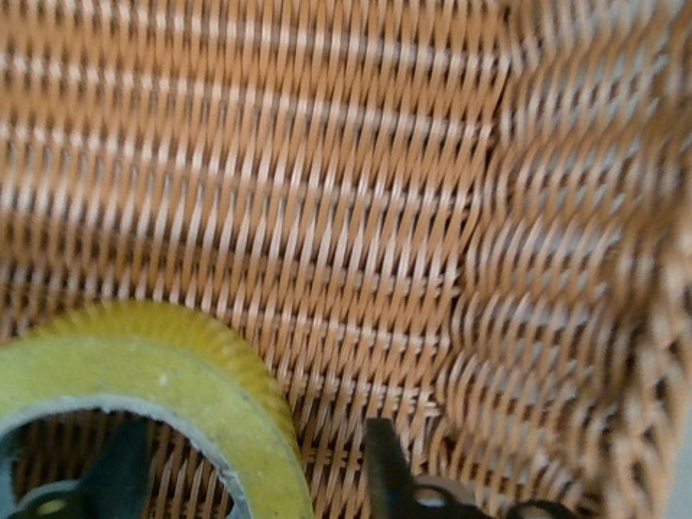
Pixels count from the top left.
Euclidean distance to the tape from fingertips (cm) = 4.9
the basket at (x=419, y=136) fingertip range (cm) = 10.5
